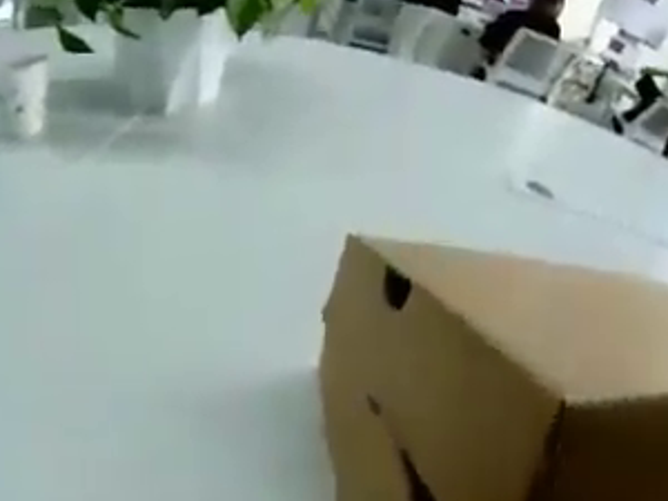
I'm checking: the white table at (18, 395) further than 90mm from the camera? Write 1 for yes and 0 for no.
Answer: 1
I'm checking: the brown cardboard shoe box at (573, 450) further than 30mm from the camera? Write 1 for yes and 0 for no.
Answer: 1
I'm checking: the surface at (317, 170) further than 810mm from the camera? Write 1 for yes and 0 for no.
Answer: 0
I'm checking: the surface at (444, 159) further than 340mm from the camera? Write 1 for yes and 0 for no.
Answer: 1
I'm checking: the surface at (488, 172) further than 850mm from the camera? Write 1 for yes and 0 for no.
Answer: 0
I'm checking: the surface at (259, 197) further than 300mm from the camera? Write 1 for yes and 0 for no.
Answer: 1
